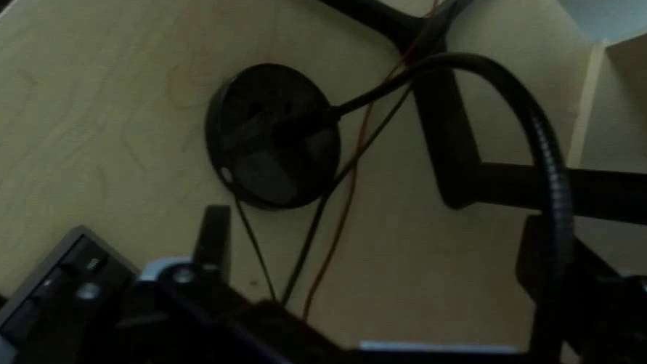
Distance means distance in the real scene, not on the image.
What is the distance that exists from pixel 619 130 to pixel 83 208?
2.650ft

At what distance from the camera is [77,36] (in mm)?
358

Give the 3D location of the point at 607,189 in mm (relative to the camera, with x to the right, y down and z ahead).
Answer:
(222, 5, 438)

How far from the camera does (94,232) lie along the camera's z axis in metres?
0.346

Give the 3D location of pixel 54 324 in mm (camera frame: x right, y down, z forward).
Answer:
(-49, 26, 94)

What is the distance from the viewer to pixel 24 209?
32.2 cm

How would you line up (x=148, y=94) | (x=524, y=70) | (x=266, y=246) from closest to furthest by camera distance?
1. (x=148, y=94)
2. (x=266, y=246)
3. (x=524, y=70)

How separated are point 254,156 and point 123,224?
0.117 metres

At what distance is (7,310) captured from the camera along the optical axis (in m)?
0.302

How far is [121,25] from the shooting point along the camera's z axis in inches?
14.91

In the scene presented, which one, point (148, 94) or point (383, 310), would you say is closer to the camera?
point (148, 94)

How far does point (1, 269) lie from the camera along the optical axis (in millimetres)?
310

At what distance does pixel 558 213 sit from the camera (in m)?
0.142

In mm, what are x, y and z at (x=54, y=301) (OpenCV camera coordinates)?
(-52, 23, 101)

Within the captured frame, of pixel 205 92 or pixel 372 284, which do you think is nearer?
pixel 205 92

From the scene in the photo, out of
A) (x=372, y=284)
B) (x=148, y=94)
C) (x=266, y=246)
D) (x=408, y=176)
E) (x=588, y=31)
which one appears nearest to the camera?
(x=148, y=94)

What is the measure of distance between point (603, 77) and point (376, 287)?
0.574 m

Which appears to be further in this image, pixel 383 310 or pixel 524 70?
pixel 524 70

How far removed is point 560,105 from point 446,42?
261 millimetres

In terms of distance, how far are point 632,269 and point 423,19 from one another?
497 mm

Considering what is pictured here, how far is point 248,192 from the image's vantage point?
0.418 meters

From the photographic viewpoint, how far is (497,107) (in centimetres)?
68.4

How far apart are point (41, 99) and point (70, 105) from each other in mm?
19
